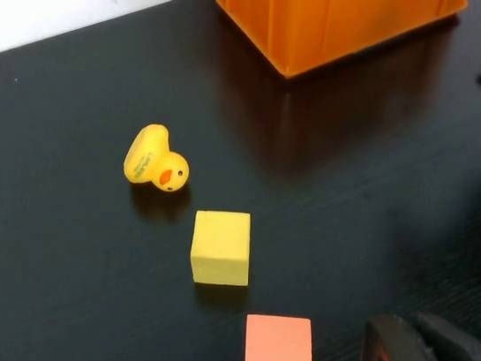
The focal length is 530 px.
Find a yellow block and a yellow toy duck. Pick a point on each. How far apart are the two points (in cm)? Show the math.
Yellow block: pixel (221, 237), depth ≈ 35.3 cm
Yellow toy duck: pixel (150, 161), depth ≈ 40.0 cm
Gap across the image ≈ 7.6 cm
Depth gap = 40.0 - 35.3 = 4.7 cm
Straight-line distance = sqrt(gap across the image^2 + depth gap^2) = sqrt(7.6^2 + 4.7^2) = 8.9 cm
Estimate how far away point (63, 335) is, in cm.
35.8
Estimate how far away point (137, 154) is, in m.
0.403
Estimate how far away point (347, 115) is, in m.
0.465
